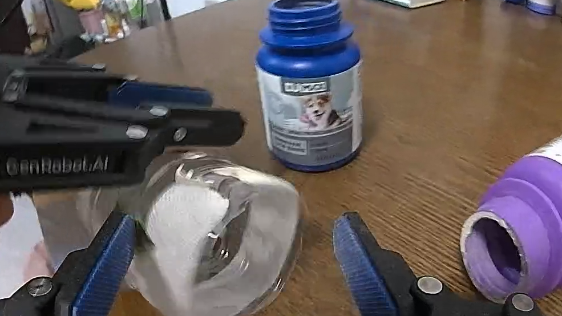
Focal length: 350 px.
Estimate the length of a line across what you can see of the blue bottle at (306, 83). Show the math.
Real size: about 5.8 cm
Endpoints: (259, 84), (360, 82)
Apparent size = sqrt((360 - 259)^2 + (84 - 82)^2) = 101 px
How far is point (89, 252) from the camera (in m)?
0.088
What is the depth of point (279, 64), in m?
0.186
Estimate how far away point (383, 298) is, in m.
0.072
